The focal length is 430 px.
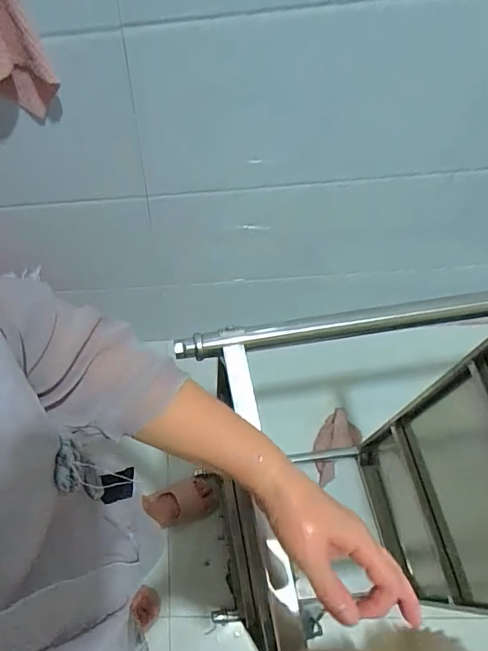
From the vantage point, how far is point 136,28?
24.96 inches

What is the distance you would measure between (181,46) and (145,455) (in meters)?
0.937

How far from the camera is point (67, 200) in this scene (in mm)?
866

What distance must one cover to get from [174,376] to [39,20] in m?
0.636

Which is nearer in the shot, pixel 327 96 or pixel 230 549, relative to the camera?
pixel 327 96

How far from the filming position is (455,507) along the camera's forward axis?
3.761ft

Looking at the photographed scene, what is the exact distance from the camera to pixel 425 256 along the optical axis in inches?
64.24

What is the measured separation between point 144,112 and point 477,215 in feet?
3.481

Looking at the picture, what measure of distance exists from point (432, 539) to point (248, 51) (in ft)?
3.778

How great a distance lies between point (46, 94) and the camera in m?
0.662

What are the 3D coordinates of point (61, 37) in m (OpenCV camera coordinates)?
(-0.264, -0.395, 0.629)

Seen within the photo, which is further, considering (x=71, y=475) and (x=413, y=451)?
(x=413, y=451)

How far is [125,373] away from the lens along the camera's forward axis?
12.31 inches

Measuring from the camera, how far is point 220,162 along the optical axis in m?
1.102

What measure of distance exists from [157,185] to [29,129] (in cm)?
43.1

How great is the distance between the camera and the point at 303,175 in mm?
1216

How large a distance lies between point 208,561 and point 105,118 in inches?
40.41

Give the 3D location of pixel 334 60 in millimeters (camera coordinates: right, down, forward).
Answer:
(138, -438, 860)

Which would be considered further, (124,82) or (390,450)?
(390,450)

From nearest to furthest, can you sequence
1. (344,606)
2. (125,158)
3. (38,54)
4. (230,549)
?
(344,606) → (38,54) → (125,158) → (230,549)

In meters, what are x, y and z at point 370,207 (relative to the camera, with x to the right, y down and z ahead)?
(0.358, -0.334, 1.492)

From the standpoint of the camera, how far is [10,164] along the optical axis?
2.557 ft

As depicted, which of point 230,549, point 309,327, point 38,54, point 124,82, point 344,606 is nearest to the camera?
point 344,606
